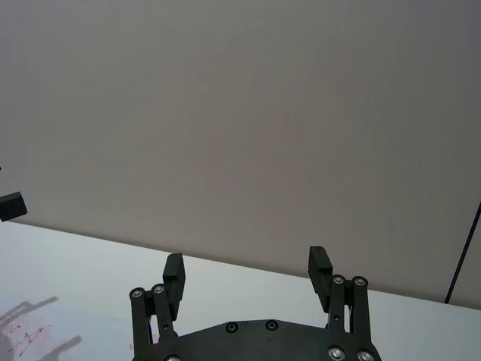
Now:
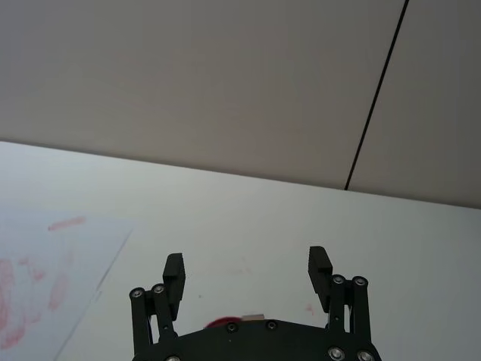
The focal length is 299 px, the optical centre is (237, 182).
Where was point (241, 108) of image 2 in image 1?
[324, 214]
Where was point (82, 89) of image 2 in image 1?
[163, 191]
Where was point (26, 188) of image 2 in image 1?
[103, 291]
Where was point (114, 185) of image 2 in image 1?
[188, 289]
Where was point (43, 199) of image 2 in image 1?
[120, 306]
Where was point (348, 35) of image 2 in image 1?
[448, 146]
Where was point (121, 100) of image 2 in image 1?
[200, 202]
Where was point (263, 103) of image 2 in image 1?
[349, 209]
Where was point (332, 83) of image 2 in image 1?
[428, 191]
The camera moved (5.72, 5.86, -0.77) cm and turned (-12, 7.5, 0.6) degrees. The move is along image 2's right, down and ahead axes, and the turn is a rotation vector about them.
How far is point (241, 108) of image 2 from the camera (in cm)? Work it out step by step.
Match in image 1: (324, 214)
Lens distortion: small
Without the rotation = (324, 214) rotated by (12, -7.5, -0.6) degrees = (283, 150)
Shift in x = 283 - 241 = 42 px
Pixels from centre = 283 - 237 = 46 px
Depth = (focal length * move right - pixels from centre * move ahead) / shift = (299 * 5.72 - 46 * (-0.77)) / 42 = (1710.28 - (-35.42)) / 42 = 1745.7 / 42 = 41.6 cm
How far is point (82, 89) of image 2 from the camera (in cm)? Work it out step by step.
Match in image 1: (163, 191)
Lens distortion: small
Without the rotation = (163, 191) rotated by (12, -7.5, -0.6) degrees = (118, 128)
Shift in y = 128 - 89 = 39 px
Pixels from centre = 128 - 182 = -54 px
Depth = (focal length * move down - pixels from centre * move ahead) / shift = (299 * 5.86 - (-54) * (-0.77)) / 39 = (1752.14 - 41.58) / 39 = 1710.56 / 39 = 43.9 cm
